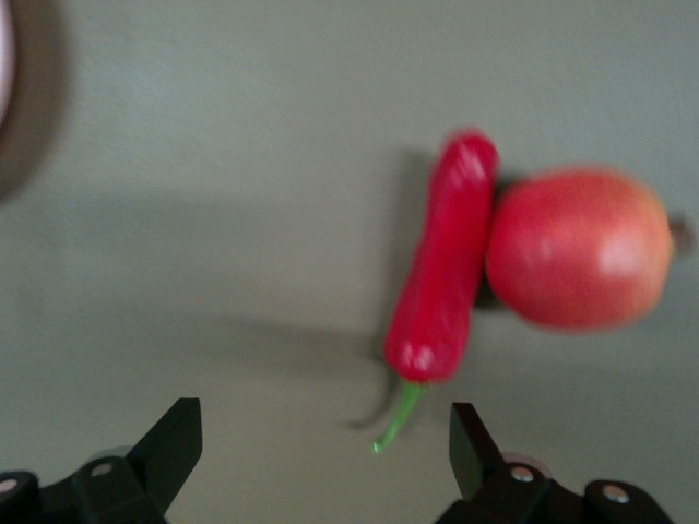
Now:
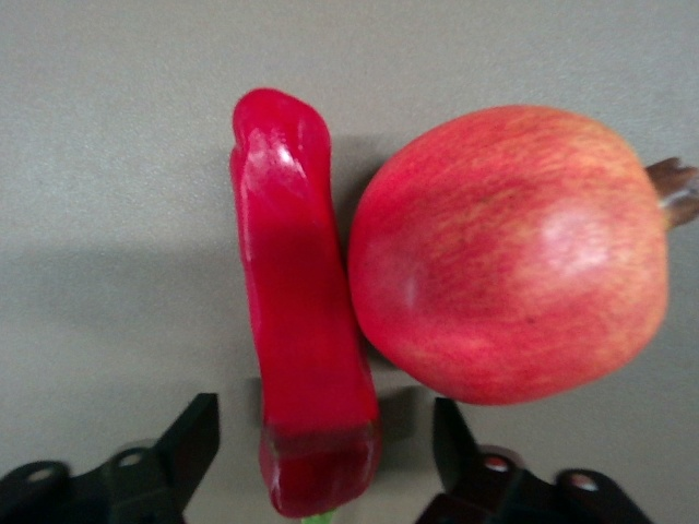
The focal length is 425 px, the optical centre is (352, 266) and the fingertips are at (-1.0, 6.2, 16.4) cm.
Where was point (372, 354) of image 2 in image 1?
[481, 301]
